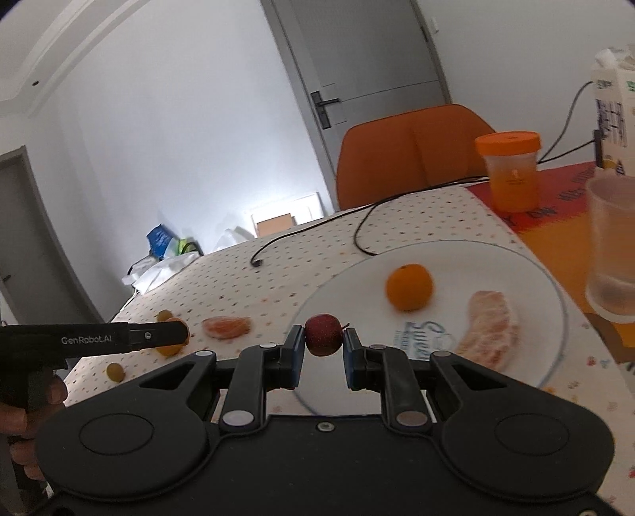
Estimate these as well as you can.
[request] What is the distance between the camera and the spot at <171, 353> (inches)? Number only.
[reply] 12.5
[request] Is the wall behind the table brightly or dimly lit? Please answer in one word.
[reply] Brightly
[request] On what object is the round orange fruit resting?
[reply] On the white plate
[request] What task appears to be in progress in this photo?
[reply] A gripper appears to be picking up and moving a small piece of fruit at a table.
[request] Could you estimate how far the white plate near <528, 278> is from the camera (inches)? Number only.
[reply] 7.6
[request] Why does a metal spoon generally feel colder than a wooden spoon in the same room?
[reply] Metal conducts heat away from the skin more quickly than wood does.
